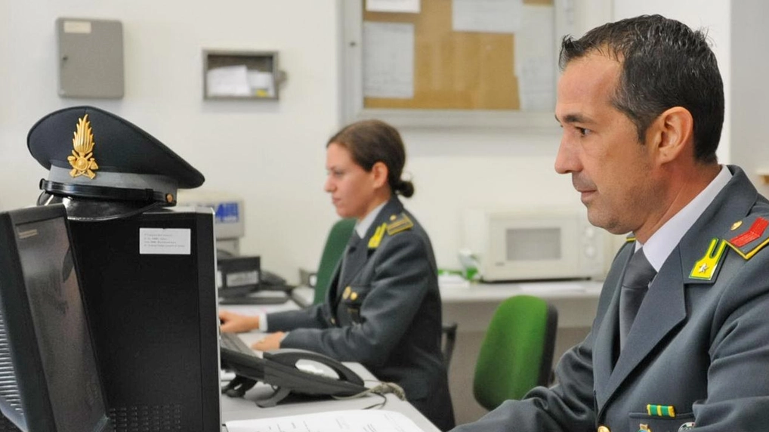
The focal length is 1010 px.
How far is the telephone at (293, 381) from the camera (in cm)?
204.7
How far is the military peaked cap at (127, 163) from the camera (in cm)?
151.9
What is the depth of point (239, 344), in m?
2.395
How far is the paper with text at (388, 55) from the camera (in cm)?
420.3
